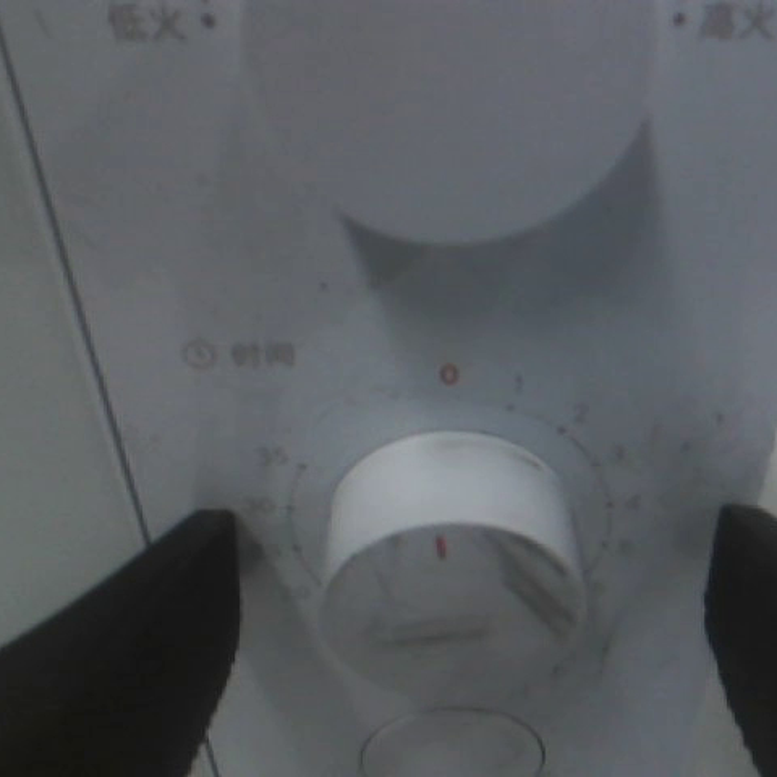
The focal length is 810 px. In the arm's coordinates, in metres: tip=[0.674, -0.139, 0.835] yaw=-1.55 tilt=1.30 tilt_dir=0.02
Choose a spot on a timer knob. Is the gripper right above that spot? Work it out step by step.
Timer knob: pixel (449, 543)
Spot straight below the gripper: (473, 568)
Offset right in the image ≈ -0.004 m
Offset up in the image ≈ -0.008 m (measured parallel to the ground, though from here the point appears above the landing spot)
Image right, in the arm's axes = (cos(yaw), sin(yaw)) = (cos(-1.55), sin(-1.55)) = (0.021, -1.000)
Image up, in the arm's axes = (-sin(yaw), cos(yaw)) = (1.000, 0.021)
Move = offset right · image right + offset up · image up = -0.004 · (0.021, -1.000) + (-0.008) · (1.000, 0.021) = (-0.008, 0.004) m
Goal = tip + move = (0.674, -0.139) + (-0.008, 0.004) = (0.666, -0.135) m
Distance to move = √((-0.008)² + 0.004²) = 0.009 m
Lined up (within 0.02 m)? 0.009 < 0.02, so yes
